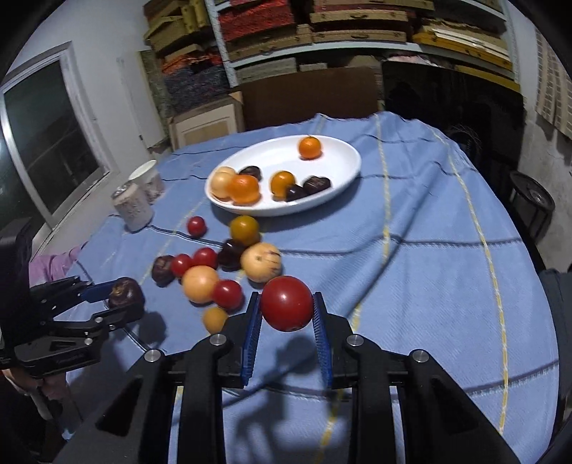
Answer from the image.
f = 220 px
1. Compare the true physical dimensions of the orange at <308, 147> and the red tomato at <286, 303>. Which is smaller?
red tomato
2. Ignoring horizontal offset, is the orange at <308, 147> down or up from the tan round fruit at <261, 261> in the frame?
up
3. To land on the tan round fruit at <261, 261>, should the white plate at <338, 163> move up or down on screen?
down
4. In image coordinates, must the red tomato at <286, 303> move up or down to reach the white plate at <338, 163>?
up
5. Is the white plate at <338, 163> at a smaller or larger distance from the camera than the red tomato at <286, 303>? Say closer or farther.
farther
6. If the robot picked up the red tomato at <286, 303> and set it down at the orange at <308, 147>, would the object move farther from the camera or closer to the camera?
farther
